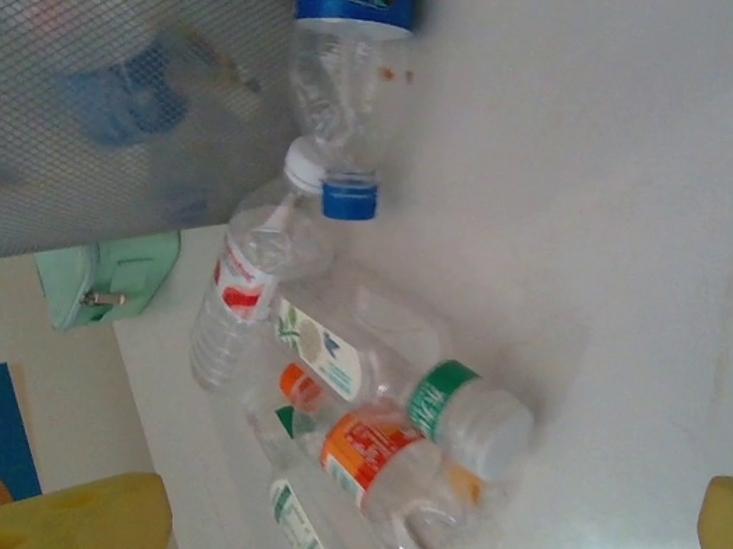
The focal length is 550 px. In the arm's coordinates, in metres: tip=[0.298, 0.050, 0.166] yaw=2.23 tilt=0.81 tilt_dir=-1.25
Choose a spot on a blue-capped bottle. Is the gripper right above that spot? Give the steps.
Blue-capped bottle: pixel (351, 59)
Where the gripper would land: (727, 332)
Error right in the image ≈ -0.159 m
Error up in the image ≈ 0.108 m
Image right, in the arm's axes = (cos(yaw), sin(yaw)) = (cos(2.23), sin(2.23)) = (-0.612, 0.790)
Image up, in the arm's axes = (-sin(yaw), cos(yaw)) = (-0.790, -0.612)
Move = error right × image right + error up × image up = -0.159 × (-0.612, 0.790) + 0.108 × (-0.790, -0.612) = (0.012, -0.192) m
Goal = tip + move = (0.298, 0.050) + (0.012, -0.192) = (0.310, -0.142) m
Length of the move = √(0.012² + (-0.192)²) = 0.192 m
Lined up (within 0.02 m)? 0.192 ≥ 0.02, so no
